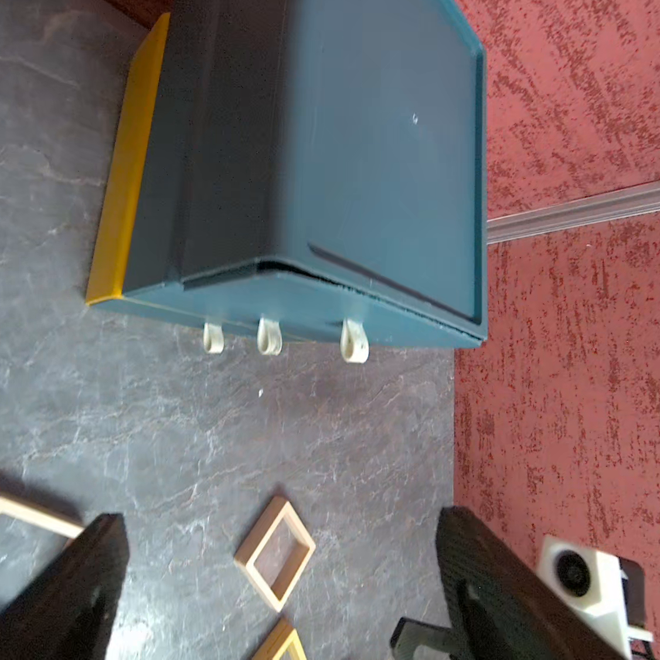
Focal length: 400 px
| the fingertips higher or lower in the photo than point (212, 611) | higher |
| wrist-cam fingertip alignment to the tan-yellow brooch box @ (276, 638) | 0.2 in left; 14.5 in down |
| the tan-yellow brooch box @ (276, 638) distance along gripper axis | 5.9 in |
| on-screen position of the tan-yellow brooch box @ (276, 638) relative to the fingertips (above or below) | below |
